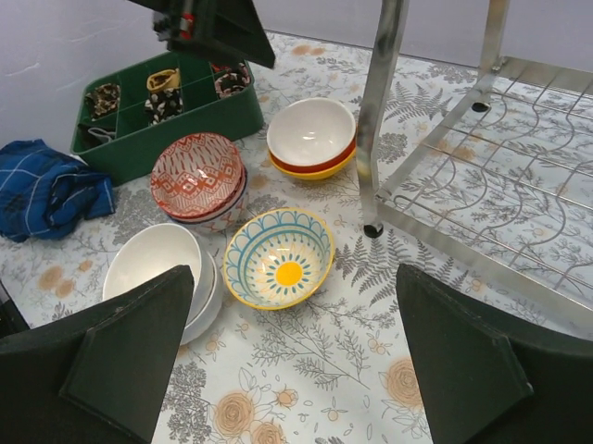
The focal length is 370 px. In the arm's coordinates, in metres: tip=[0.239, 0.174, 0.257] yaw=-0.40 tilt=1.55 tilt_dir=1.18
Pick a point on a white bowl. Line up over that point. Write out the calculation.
White bowl: at (161, 247)
Where the gripper would land: (356, 405)
Gap right in the image ≈ -0.187 m
Gap up in the image ≈ 0.147 m
Image right, in the arm's axes = (cos(yaw), sin(yaw)) = (cos(-0.40), sin(-0.40)) = (0.921, -0.389)
Image up, in the arm's axes = (-sin(yaw), cos(yaw)) = (0.389, 0.921)
Move = gap right × image right + gap up × image up = -0.187 × (0.921, -0.389) + 0.147 × (0.389, 0.921) = (-0.115, 0.208) m
Goal = tip + move = (0.239, 0.174) + (-0.115, 0.208) = (0.124, 0.382) m
Length of the move = √((-0.115)² + 0.208²) = 0.238 m
Lined up to begin with (within 0.02 m)? 0.238 ≥ 0.02, so no
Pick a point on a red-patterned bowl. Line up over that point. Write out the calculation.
Red-patterned bowl: at (196, 175)
Where the gripper would land: (356, 405)
Gap right in the image ≈ -0.182 m
Gap up in the image ≈ 0.282 m
Image right, in the arm's axes = (cos(yaw), sin(yaw)) = (cos(-0.40), sin(-0.40)) = (0.921, -0.389)
Image up, in the arm's axes = (-sin(yaw), cos(yaw)) = (0.389, 0.921)
Move = gap right × image right + gap up × image up = -0.182 × (0.921, -0.389) + 0.282 × (0.389, 0.921) = (-0.058, 0.331) m
Goal = tip + move = (0.239, 0.174) + (-0.058, 0.331) = (0.181, 0.505) m
Length of the move = √((-0.058)² + 0.331²) = 0.336 m
Lined up to begin with (within 0.02 m)? 0.336 ≥ 0.02, so no
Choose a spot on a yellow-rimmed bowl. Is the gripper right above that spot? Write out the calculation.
Yellow-rimmed bowl: at (279, 258)
Where the gripper would land: (356, 405)
Gap right in the image ≈ -0.075 m
Gap up in the image ≈ 0.162 m
Image right, in the arm's axes = (cos(yaw), sin(yaw)) = (cos(-0.40), sin(-0.40)) = (0.921, -0.389)
Image up, in the arm's axes = (-sin(yaw), cos(yaw)) = (0.389, 0.921)
Move = gap right × image right + gap up × image up = -0.075 × (0.921, -0.389) + 0.162 × (0.389, 0.921) = (-0.006, 0.178) m
Goal = tip + move = (0.239, 0.174) + (-0.006, 0.178) = (0.233, 0.352) m
Length of the move = √((-0.006)² + 0.178²) = 0.178 m
Lined up (within 0.02 m)? 0.178 ≥ 0.02, so no
